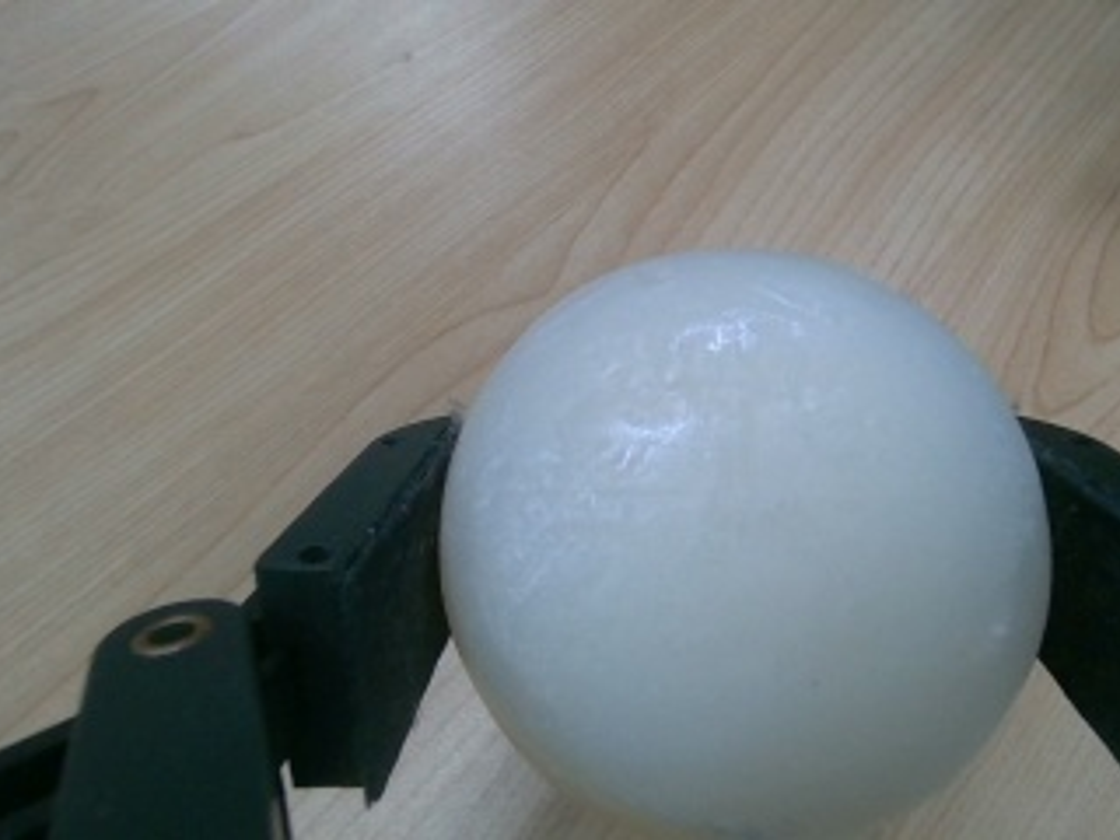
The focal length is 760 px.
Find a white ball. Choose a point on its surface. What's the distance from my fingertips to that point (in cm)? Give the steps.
Where the fingertips would meet: at (709, 470), depth ≈ 11.4 cm
White ball: at (750, 544), depth ≈ 6.7 cm
Ahead = object depth − fingertip depth = 6.7 − 11.4 = -4.7 cm
Right of the fingertips ≈ 0.0 cm
Down from the fingertips ≈ 0.3 cm
Total distance = √(ahead² + right² + down²) = √((-4.7)² + 0.0² + 0.3²) = 4.7 cm
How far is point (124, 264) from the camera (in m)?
0.204
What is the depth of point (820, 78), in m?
0.233
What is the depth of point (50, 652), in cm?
15.9
